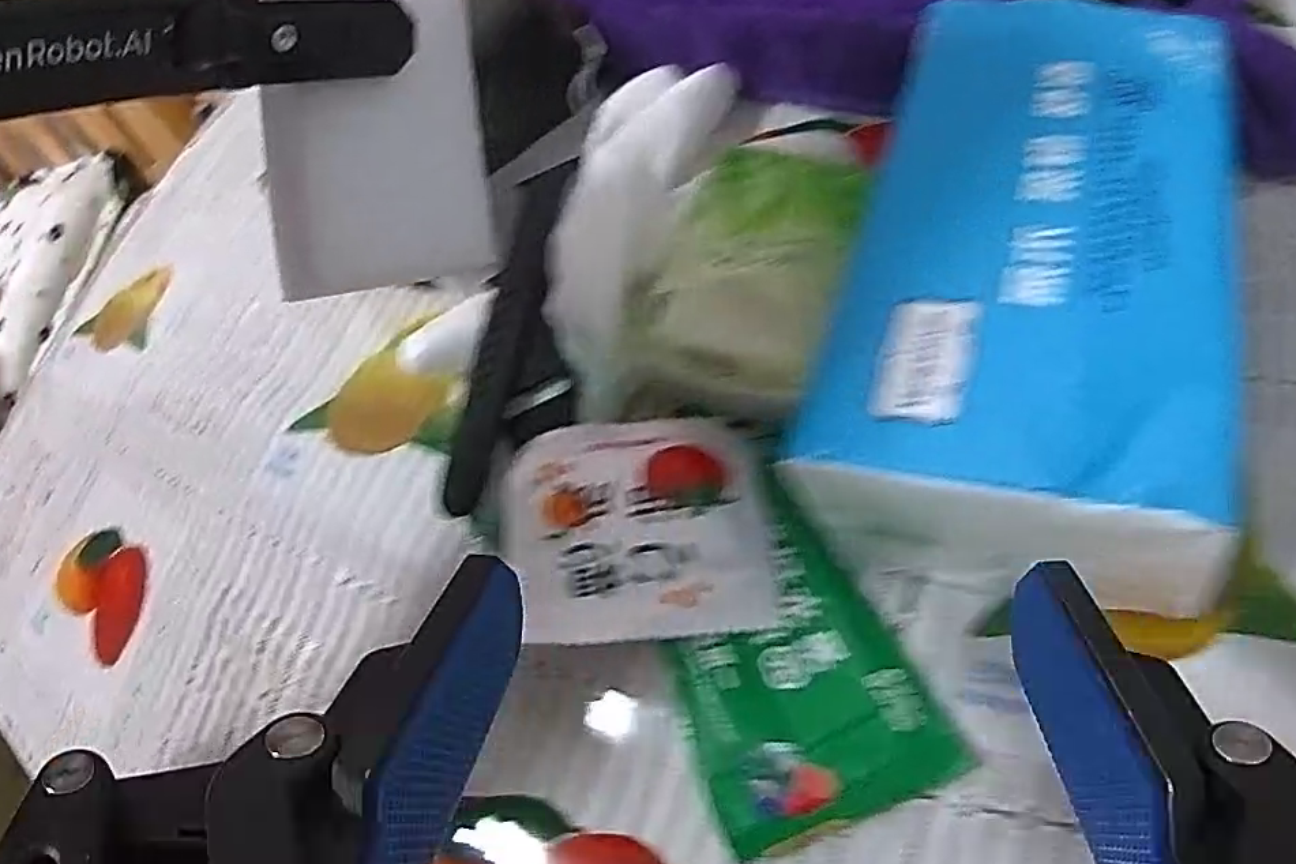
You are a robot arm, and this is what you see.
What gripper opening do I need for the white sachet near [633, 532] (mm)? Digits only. 69
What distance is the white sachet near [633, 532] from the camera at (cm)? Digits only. 19.9
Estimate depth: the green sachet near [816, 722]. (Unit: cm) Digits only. 17.3
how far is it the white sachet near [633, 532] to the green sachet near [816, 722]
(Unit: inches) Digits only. 2.5
